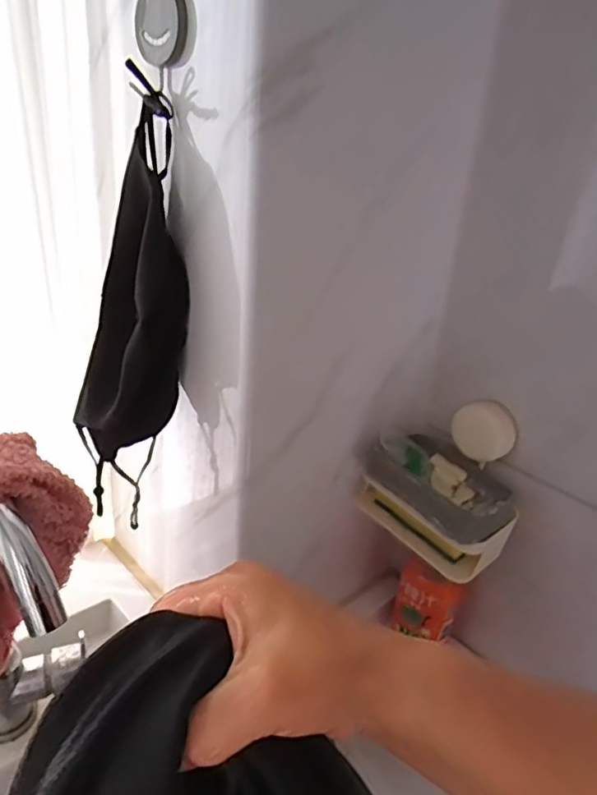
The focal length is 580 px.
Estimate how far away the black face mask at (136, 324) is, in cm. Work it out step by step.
Edge pixels: (163, 93), (101, 516)
Real size ≈ 33.7 cm
Size in the image = √((163 - 101)² + (516 - 93)²) = 428 px
Distance from the camera = focal length · real size / size in the image = 580 · 33.7 / 428 = 45.7 cm
